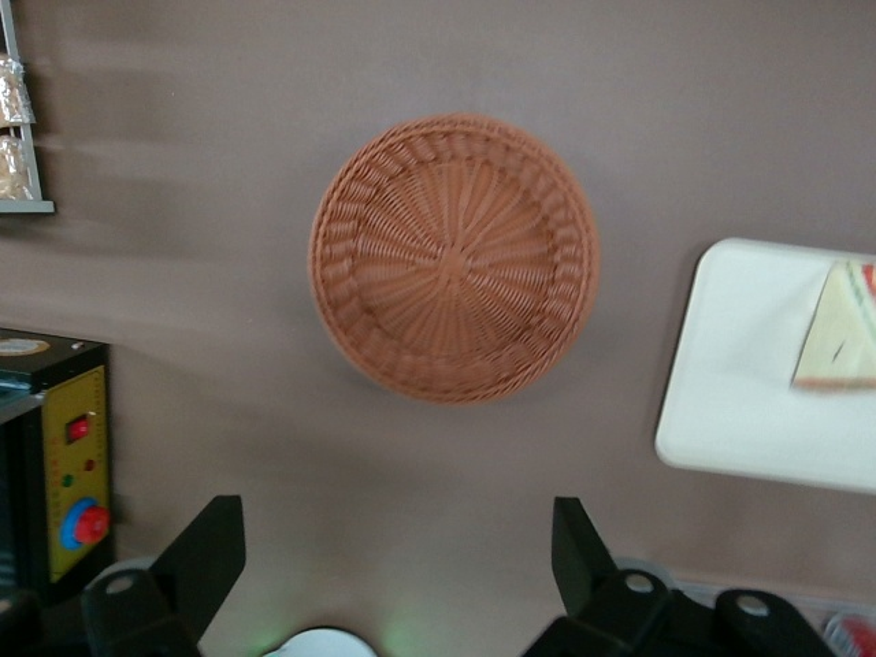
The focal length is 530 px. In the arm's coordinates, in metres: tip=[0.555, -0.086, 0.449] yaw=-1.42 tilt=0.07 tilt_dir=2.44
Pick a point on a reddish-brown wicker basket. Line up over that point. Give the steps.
Reddish-brown wicker basket: pixel (455, 258)
Going straight down, the gripper lands at: (450, 298)
Error right in the picture ≈ 0.006 m
Error up in the picture ≈ 0.045 m
Picture right, in the arm's axes = (cos(yaw), sin(yaw)) = (cos(-1.42), sin(-1.42)) = (0.150, -0.989)
Picture up, in the arm's axes = (-sin(yaw), cos(yaw)) = (0.989, 0.150)
Move = error right × picture right + error up × picture up = 0.006 × (0.150, -0.989) + 0.045 × (0.989, 0.150) = (0.045, 0.001) m
Target = tip + move = (0.555, -0.086) + (0.045, 0.001) = (0.600, -0.085) m
Length of the move = √(0.045² + 0.001²) = 0.045 m
Lined up to begin with (within 0.02 m)? 0.045 ≥ 0.02, so no
